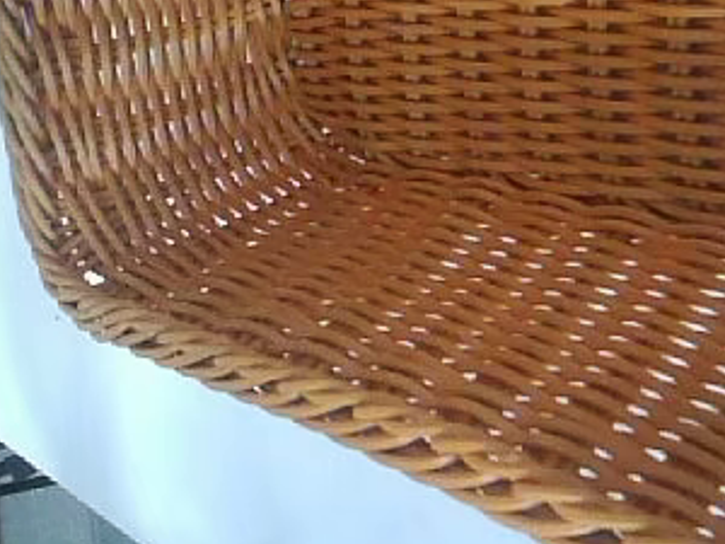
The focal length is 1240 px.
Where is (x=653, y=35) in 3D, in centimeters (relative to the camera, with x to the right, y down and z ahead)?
(6.6, -5.4, 27.6)

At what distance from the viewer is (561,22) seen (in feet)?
0.97

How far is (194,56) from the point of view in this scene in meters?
0.36

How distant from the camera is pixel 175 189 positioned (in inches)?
14.10

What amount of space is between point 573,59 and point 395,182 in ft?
0.24

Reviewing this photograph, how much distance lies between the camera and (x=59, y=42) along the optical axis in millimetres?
335

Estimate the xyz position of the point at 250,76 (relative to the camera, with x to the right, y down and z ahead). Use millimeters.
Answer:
(-34, -59, 370)

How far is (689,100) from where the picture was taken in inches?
10.76

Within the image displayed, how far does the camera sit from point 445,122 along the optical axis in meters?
0.33

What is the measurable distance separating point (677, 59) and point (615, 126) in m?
0.03

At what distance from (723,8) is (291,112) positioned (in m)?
0.15

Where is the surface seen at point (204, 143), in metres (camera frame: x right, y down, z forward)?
(-0.046, -0.038, 0.364)

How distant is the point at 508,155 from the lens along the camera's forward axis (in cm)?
31.8

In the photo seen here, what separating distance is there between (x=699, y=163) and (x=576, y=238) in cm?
3.6

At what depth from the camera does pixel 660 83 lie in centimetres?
27.8

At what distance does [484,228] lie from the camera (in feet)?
1.02

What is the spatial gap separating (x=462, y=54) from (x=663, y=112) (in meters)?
0.06
